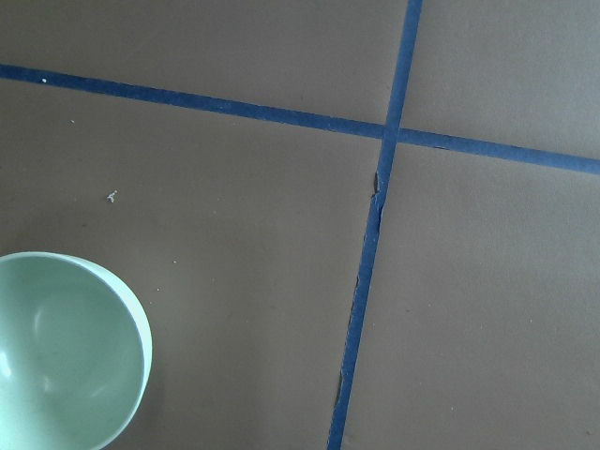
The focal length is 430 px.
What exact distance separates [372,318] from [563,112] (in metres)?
0.198

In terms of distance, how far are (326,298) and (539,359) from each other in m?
0.162

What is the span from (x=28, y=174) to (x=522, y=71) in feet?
1.184

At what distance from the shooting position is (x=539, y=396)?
12.58 inches

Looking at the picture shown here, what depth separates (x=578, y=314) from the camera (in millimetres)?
314

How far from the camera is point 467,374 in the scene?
12.58 inches

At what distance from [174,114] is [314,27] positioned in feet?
0.381

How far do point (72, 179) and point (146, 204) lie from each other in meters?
0.057

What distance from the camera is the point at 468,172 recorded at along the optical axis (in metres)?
0.308

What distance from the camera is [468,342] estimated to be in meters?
0.318

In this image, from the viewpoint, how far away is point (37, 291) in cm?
30.2

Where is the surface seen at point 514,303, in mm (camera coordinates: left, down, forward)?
(-155, 58, 315)

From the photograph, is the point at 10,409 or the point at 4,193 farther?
the point at 4,193

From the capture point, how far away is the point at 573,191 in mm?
307

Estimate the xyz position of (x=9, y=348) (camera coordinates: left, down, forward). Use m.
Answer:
(0.205, 0.088, 0.303)

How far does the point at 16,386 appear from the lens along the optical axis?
0.302 m

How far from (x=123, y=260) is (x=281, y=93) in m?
0.168

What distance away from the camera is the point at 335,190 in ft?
1.022

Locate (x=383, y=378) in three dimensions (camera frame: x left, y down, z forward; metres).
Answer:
(-0.061, 0.115, 0.321)
